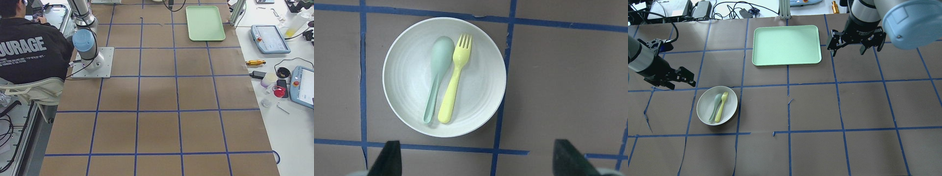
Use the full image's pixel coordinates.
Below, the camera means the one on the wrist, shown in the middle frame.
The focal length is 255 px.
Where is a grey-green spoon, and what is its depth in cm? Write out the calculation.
Pixel: (435, 72)
Edge pixels: (430, 121), (445, 36)
Span in pixels = √((445 − 430)² + (121 − 36)²) = 86 px
Actual span ≈ 14.3 cm
Distance = focal length × actual span / span in pixels = 255 × 14.3 / 86 = 42.4 cm
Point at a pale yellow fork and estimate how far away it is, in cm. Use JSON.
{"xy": [454, 87], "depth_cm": 42.3}
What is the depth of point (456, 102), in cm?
44.2
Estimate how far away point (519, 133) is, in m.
0.459
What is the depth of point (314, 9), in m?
0.396
